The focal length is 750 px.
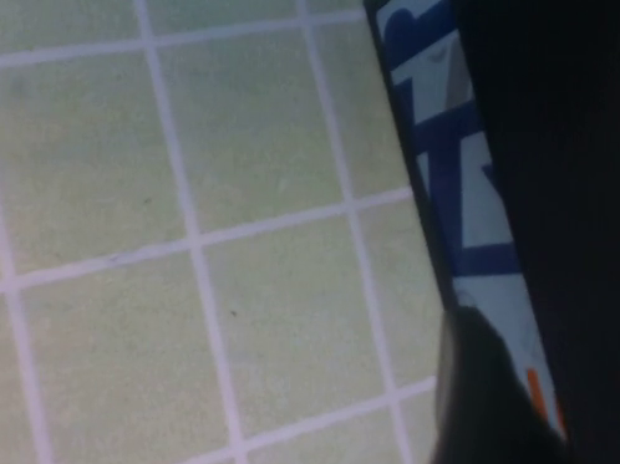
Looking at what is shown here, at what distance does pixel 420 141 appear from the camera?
0.19m

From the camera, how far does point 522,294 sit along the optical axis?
164mm

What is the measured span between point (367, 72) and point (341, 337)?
0.07 metres

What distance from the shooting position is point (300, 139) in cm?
18.6

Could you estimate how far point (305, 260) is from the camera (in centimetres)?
18.3

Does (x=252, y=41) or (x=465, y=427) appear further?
(x=252, y=41)

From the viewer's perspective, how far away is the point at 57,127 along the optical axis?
0.17 meters

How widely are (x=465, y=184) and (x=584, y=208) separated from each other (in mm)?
27

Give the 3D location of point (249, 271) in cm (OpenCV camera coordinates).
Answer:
(-1.4, 0.9, 17.7)

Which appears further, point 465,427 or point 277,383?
point 277,383

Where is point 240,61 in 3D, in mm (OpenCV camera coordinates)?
(-17, -41, 183)

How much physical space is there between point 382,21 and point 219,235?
71 mm

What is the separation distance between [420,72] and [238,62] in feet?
0.14

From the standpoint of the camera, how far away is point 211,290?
174 millimetres

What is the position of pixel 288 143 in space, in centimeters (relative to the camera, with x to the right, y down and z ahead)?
(-0.5, -2.2, 18.5)

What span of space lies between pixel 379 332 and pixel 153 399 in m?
0.06

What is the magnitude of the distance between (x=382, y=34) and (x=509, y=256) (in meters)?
0.07

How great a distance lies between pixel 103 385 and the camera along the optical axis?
0.16 metres

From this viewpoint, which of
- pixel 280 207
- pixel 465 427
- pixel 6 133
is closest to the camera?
pixel 465 427

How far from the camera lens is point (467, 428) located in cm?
7.9

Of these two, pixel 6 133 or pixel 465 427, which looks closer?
pixel 465 427

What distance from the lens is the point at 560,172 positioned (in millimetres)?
166

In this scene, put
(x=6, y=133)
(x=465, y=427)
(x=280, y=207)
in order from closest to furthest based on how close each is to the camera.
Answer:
(x=465, y=427), (x=6, y=133), (x=280, y=207)
